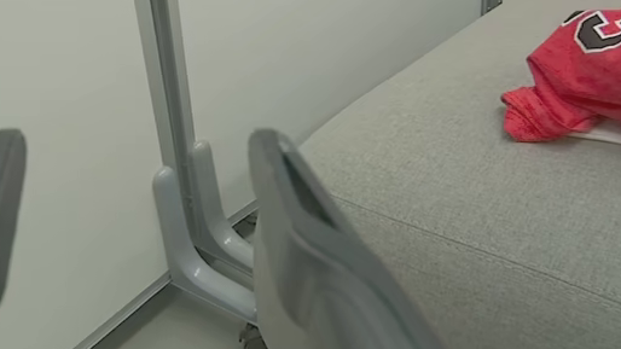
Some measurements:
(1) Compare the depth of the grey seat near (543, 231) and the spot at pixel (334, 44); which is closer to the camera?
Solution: grey seat near (543, 231)
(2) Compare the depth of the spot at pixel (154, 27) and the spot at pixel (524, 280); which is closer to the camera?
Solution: spot at pixel (524, 280)
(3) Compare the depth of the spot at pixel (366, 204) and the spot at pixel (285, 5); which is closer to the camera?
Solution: spot at pixel (366, 204)
